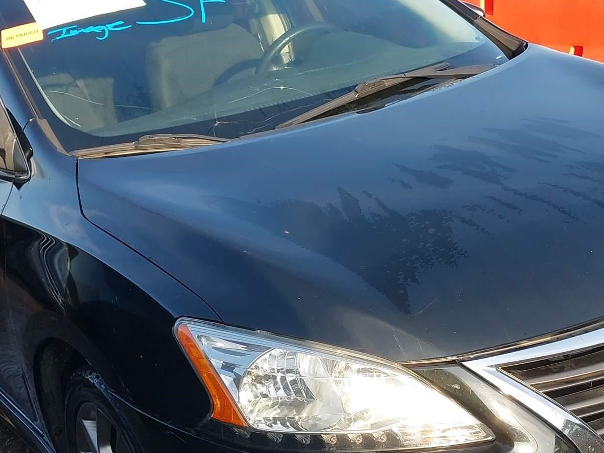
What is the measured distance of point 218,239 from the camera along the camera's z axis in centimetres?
222

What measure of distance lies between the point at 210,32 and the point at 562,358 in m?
1.68

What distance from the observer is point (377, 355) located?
1.94 metres

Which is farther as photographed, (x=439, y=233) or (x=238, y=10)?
(x=238, y=10)

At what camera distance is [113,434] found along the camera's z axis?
8.11ft

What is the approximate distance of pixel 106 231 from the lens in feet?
7.79

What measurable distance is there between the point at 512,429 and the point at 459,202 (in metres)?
0.57

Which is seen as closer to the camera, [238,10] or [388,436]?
[388,436]

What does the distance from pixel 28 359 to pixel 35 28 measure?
0.97m

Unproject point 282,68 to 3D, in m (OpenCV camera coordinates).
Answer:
(-0.06, -0.47, 3.13)

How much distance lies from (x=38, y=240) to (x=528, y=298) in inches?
49.3

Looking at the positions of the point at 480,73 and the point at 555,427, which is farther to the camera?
the point at 480,73

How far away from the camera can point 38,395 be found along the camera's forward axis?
281 cm

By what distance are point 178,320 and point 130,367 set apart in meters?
0.19

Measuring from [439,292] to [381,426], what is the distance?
11.4 inches

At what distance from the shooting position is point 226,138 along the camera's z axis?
2744mm

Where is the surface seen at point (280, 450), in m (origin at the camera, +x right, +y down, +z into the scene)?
(-0.04, 0.43, 1.95)

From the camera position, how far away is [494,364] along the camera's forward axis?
6.27 ft

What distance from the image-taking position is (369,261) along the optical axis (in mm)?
2103

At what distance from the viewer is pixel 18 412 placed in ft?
9.99

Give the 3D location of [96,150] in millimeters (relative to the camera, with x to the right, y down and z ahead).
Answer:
(-535, -197, 2692)
